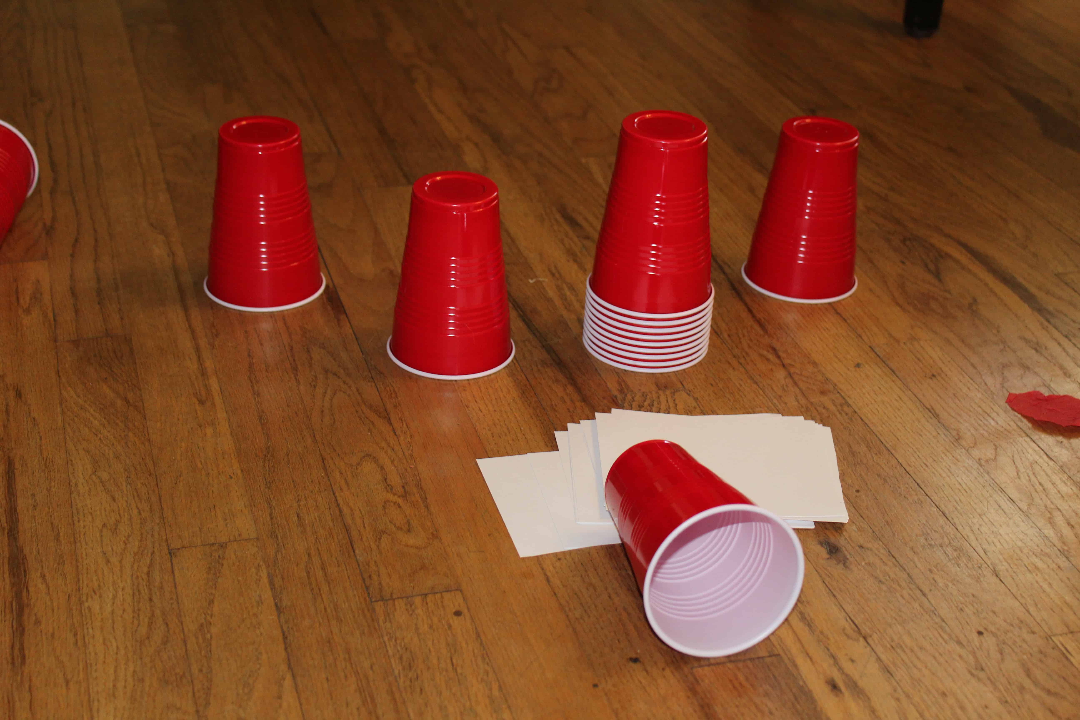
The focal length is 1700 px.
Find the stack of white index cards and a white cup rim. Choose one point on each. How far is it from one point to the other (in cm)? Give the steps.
Stack of white index cards: at (713, 439), depth ≈ 113.6 cm
White cup rim: at (758, 635), depth ≈ 96.6 cm
Gap across the image ≈ 10.3 cm
Depth gap = 113.6 − 96.6 = 17.0 cm
Straight-line distance = √(gap across the image² + depth gap²) = √(10.3² + 17.0²) = 19.9 cm
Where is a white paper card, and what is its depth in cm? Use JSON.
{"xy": [521, 504], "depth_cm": 107.3}
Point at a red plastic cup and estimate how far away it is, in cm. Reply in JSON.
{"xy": [701, 551], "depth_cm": 102.3}
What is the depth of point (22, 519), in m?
1.037
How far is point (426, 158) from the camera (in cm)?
154.7
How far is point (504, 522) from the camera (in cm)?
105.9
